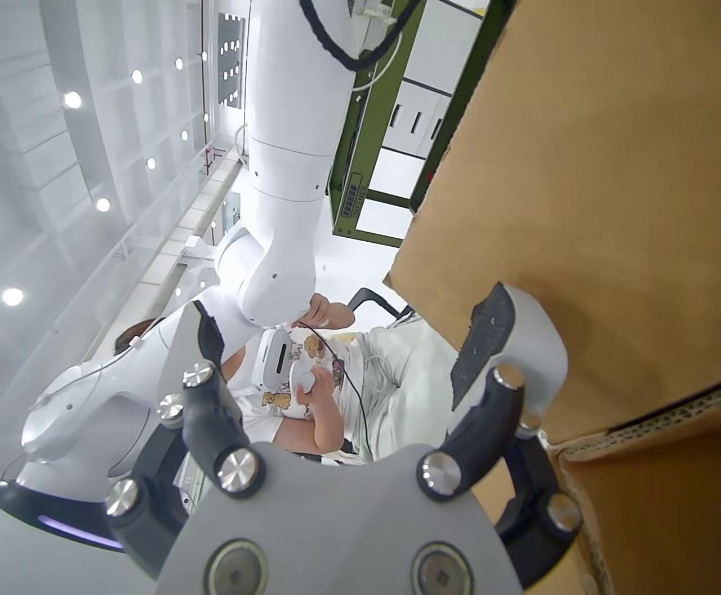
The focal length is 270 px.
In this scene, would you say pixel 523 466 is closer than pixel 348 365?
Yes

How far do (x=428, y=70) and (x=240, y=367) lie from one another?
143.3 centimetres

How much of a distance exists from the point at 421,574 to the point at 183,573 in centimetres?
4.2

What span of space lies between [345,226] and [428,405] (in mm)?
443

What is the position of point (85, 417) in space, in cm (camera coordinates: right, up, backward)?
(-28.8, -14.1, -27.4)

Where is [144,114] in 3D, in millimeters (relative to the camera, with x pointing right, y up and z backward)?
(-3396, 2882, -4210)

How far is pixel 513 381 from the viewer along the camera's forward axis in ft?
0.232

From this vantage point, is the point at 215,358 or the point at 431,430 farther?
the point at 431,430

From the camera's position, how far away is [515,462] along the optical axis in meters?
0.074

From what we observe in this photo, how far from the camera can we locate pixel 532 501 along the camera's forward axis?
0.211ft

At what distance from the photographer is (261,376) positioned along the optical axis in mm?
676

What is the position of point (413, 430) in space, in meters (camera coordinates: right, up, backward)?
(0.108, -0.246, -0.459)

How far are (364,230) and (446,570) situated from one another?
673 mm

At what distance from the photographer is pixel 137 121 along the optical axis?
13.479 feet

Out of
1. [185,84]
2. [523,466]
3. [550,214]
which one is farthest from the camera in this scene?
[185,84]

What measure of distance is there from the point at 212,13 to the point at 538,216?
7518 mm

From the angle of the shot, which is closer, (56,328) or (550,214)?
(550,214)

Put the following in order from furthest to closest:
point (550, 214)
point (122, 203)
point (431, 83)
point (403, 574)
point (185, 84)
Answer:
point (185, 84) → point (122, 203) → point (431, 83) → point (550, 214) → point (403, 574)

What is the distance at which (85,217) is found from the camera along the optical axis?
3666mm

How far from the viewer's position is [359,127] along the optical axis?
0.529 meters

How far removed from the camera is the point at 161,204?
4966 millimetres

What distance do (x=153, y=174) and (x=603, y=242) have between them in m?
6.273

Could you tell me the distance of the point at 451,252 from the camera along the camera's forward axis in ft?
0.439
